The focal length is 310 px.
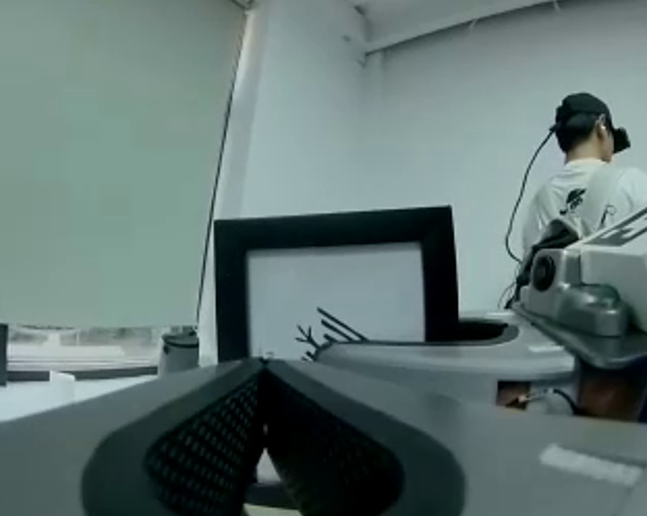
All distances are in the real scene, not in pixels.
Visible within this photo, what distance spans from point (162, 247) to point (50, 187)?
1.922 ft

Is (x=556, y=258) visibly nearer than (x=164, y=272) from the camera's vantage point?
Yes

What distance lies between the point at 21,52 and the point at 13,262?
86.5 cm

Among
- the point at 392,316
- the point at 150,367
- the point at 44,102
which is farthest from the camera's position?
the point at 150,367

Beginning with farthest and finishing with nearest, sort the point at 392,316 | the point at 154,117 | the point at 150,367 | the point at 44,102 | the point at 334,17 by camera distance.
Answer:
1. the point at 334,17
2. the point at 150,367
3. the point at 154,117
4. the point at 44,102
5. the point at 392,316

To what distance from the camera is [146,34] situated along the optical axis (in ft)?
3.675

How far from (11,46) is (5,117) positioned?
308 mm

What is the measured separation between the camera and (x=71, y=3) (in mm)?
805

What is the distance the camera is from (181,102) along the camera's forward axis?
52.94 inches

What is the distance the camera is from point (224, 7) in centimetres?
144.2

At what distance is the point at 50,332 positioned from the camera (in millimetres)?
1174

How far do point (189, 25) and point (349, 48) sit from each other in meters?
1.301

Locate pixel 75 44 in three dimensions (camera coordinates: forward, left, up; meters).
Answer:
(0.879, 1.042, 0.901)

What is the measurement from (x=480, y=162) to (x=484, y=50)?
81.7 cm

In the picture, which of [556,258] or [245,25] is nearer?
[556,258]

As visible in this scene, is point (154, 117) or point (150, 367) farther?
point (150, 367)

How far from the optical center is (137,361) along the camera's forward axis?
145.7 cm

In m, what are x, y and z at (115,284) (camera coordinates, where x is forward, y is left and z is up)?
(1.215, 0.919, -0.148)

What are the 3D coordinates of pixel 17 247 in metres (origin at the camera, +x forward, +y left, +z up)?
(0.864, 1.162, -0.005)

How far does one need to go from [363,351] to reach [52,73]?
5.006ft

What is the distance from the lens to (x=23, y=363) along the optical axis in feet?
3.324

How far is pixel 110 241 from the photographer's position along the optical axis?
1.177 metres

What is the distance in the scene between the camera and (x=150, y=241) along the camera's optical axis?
1.330 metres
